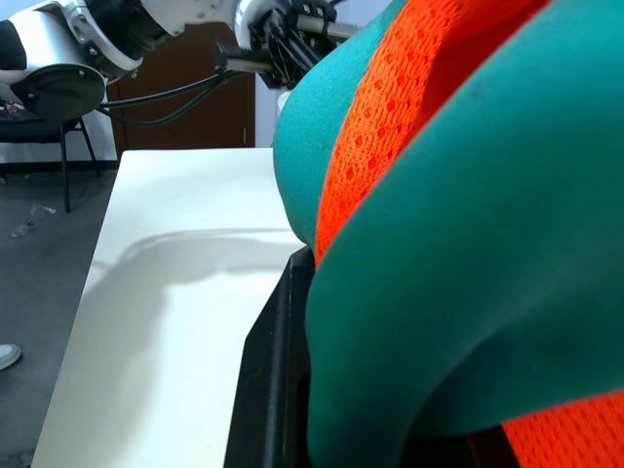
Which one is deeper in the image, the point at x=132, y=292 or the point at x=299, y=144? The point at x=132, y=292.
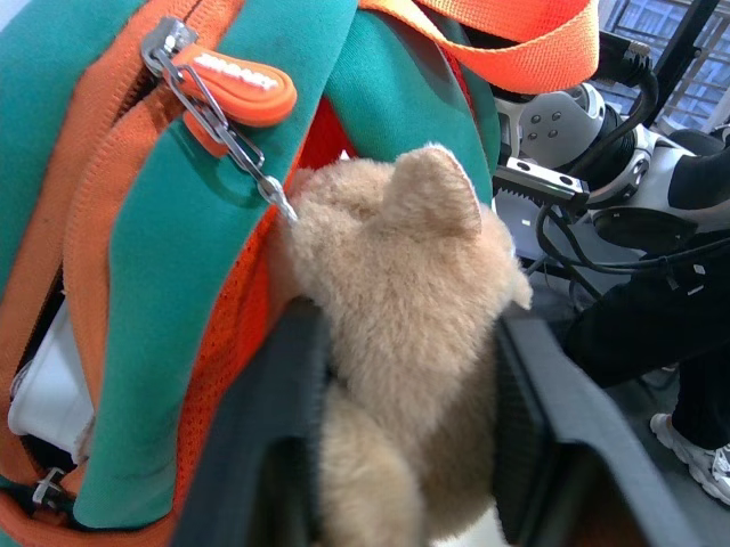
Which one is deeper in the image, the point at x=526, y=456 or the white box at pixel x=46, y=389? The white box at pixel x=46, y=389.
